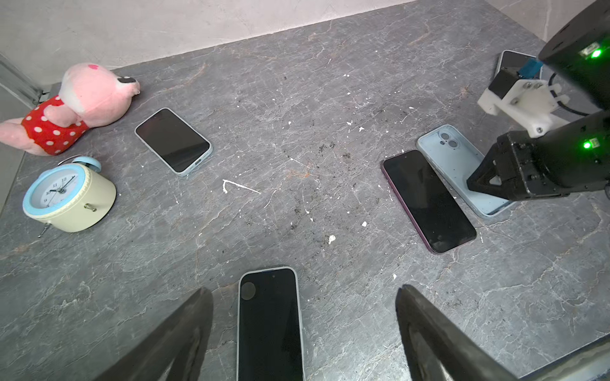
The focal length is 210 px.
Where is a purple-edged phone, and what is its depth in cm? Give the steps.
Pixel: (429, 201)
Edge pixels: (406, 213), (447, 188)
Apparent size = sqrt((447 - 406)**2 + (213 - 188)**2) = 48 px
True size ~ 7.5 cm
Distance from the camera = focal length * true size / apparent size = 210 * 7.5 / 48 = 32.8 cm
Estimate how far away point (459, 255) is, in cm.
28.4
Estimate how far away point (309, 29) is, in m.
0.549
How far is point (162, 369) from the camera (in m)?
0.065
